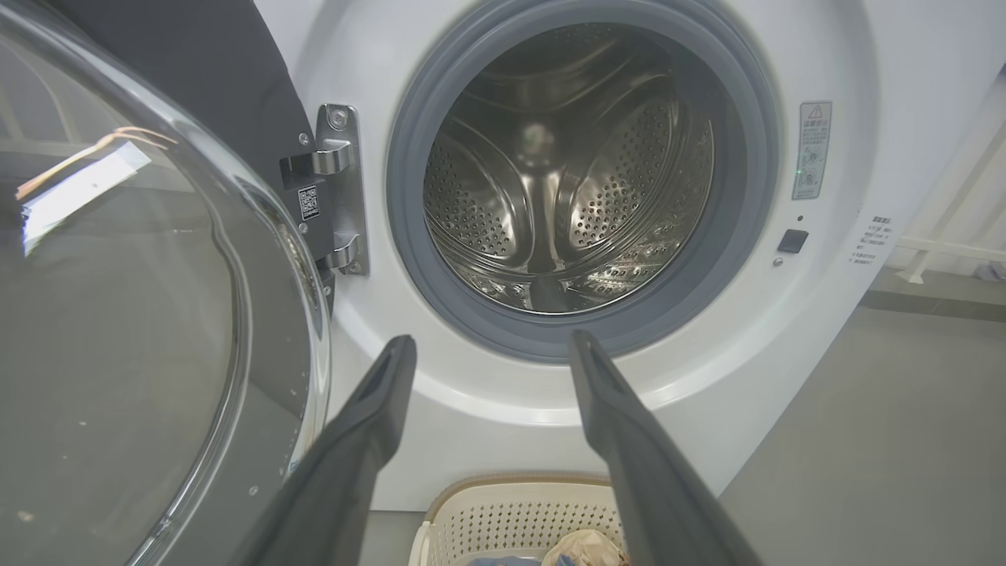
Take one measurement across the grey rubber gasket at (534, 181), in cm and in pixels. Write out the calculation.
True size ~ 32.2 cm
Edge pixels: (387, 181), (775, 181)
Size in the image = 775 - 387 = 388 px
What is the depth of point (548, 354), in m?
0.416
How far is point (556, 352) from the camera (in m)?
0.415
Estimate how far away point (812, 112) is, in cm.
29.5
